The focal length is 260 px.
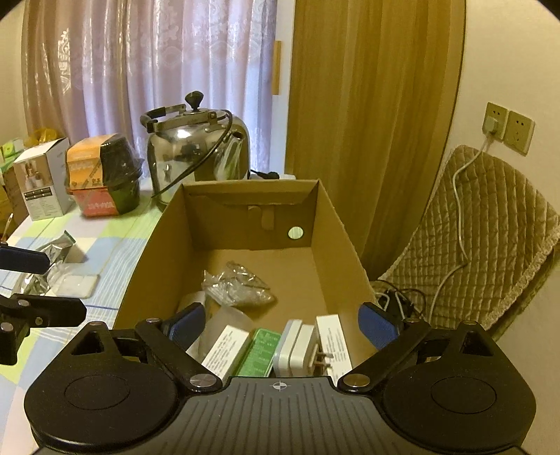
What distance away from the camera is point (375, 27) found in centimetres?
45.9

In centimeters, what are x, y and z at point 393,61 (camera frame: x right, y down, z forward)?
(29.7, -47.5, 51.6)

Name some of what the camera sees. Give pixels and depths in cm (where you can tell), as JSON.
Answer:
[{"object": "plug adapter", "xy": [298, 347], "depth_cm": 23.5}, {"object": "clear bag", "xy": [238, 284]}]

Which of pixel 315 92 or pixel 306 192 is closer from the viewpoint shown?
pixel 306 192

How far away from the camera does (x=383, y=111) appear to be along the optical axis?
0.607 metres

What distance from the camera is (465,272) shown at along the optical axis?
0.521 meters

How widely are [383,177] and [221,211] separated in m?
0.547

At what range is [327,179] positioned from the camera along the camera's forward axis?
72.8cm

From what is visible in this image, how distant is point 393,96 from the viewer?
58.0cm

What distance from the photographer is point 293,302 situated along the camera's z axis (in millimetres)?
367

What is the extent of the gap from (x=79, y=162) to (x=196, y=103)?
28.2cm

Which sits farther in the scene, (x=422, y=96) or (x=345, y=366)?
(x=422, y=96)

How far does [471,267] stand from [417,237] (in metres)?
0.253

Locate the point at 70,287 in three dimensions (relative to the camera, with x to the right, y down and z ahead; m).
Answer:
(-0.366, 0.078, 0.346)

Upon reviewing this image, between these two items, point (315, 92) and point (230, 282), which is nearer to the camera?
point (230, 282)

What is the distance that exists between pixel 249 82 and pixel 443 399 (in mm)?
1510

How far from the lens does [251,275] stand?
369mm

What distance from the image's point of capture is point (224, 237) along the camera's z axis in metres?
0.430
